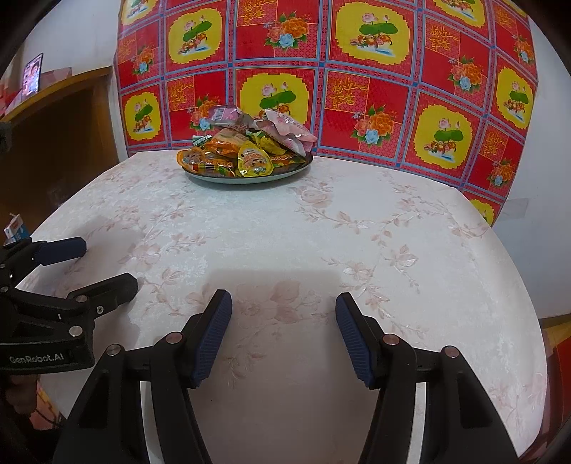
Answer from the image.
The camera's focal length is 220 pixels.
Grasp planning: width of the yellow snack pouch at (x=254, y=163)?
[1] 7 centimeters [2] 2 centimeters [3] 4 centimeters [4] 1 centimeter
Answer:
3
